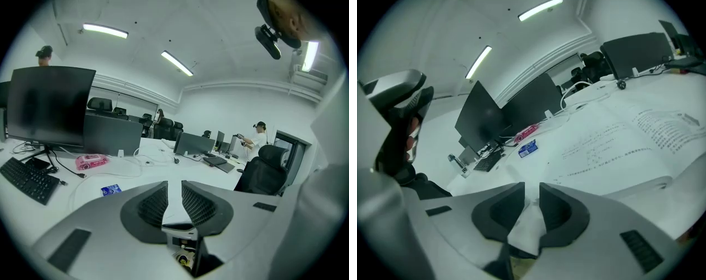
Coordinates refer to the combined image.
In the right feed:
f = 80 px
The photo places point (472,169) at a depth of 71.1 cm.
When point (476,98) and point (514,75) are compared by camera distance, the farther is point (514,75).
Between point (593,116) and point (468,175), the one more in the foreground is point (593,116).
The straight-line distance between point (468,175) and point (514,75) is 330.0 cm.
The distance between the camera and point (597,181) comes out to 9.0 cm.
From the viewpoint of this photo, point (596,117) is 21.9 cm away.
